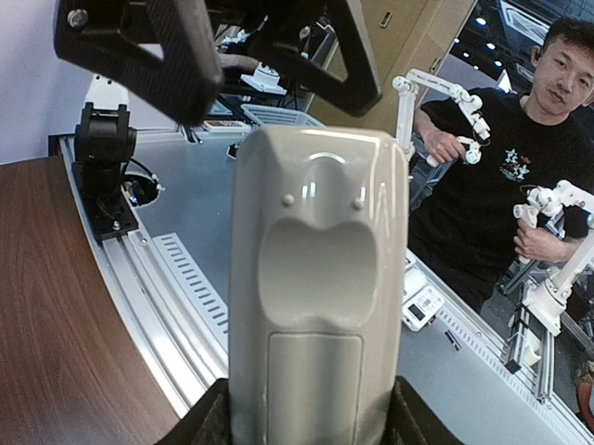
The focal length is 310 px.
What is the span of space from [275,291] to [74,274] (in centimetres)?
36.7

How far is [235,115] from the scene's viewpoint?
2.975ft

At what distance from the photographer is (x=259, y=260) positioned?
76 mm

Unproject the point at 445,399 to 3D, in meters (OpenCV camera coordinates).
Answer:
(0.213, 0.253, 0.393)

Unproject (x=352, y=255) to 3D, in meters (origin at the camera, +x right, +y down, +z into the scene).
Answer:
(0.011, 0.006, 0.075)

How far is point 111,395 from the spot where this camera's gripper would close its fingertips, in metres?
0.26

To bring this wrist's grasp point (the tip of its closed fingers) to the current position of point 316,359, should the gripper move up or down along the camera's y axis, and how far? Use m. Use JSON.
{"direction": "up", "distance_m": 0.022}

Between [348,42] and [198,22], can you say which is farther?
[348,42]

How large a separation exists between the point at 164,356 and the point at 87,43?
31.0cm

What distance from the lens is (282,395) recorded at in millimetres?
72

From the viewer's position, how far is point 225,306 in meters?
0.38

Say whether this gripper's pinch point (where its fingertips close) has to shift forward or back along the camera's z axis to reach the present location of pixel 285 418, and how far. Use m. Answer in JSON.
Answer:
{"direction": "back", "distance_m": 0.022}

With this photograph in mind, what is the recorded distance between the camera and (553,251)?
66.1 centimetres

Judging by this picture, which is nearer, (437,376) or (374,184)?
(374,184)

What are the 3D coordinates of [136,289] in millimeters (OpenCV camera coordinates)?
(-206, 72, 342)

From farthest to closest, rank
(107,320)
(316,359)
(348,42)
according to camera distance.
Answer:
(107,320)
(348,42)
(316,359)

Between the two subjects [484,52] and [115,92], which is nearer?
[115,92]

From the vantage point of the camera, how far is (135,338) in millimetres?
295

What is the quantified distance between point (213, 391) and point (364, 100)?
110 mm

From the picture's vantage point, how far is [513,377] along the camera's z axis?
0.49 meters

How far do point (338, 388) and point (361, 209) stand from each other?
4.5 cm

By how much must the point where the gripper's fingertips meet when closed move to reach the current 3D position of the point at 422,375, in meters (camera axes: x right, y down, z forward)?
(0.177, 0.164, 0.323)

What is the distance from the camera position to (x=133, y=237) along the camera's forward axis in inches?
15.58

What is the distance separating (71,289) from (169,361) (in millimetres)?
149

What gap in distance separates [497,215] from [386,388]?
85.8 centimetres

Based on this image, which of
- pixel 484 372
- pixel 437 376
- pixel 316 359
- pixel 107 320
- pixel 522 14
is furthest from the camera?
pixel 522 14

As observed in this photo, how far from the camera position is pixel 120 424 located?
8.67 inches
